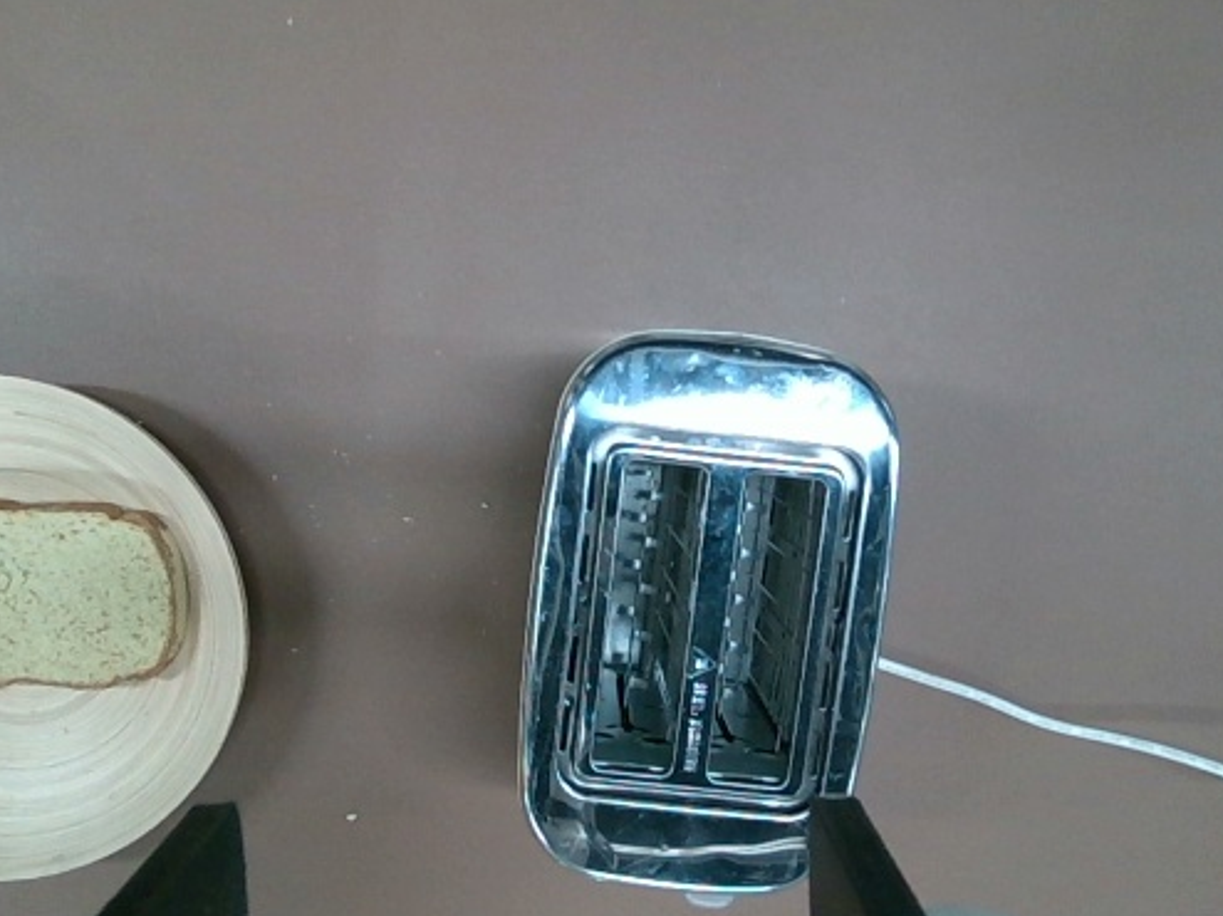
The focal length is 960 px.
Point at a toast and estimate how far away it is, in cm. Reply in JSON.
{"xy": [63, 590], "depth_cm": 56.7}
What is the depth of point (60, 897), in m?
0.618
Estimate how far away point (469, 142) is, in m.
0.575
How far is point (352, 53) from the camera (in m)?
0.571
